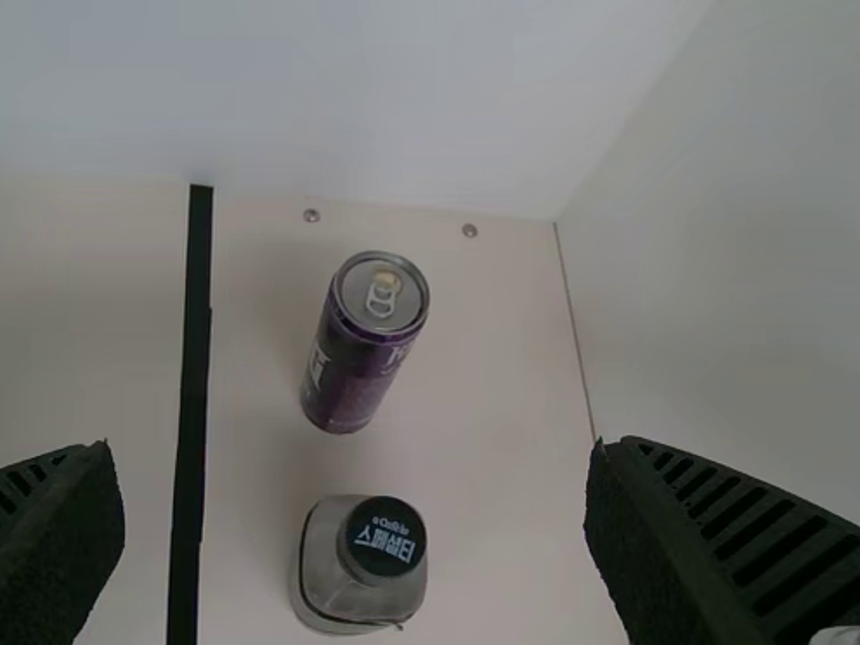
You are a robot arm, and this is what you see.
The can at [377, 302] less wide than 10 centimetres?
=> yes
